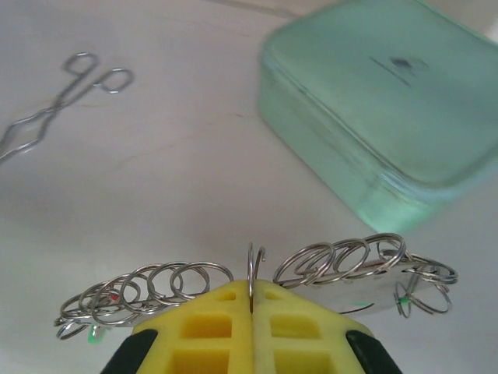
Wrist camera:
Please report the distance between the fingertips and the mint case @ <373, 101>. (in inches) approx. 10.2 inches
